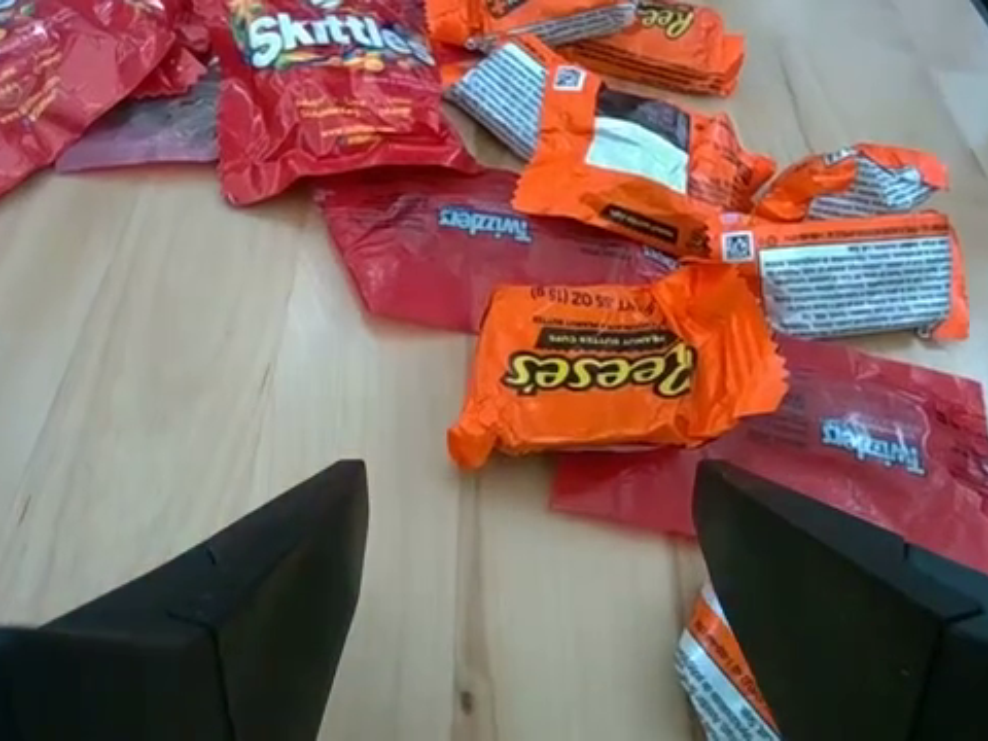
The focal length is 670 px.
A crop window is centered on the orange packet at (614, 367). To re-center it on the red candy packet at (875, 443), which way should it slide, left or right?
right
Which half of the photo should I crop off to keep the red candy packet at (875, 443), left or right?
left
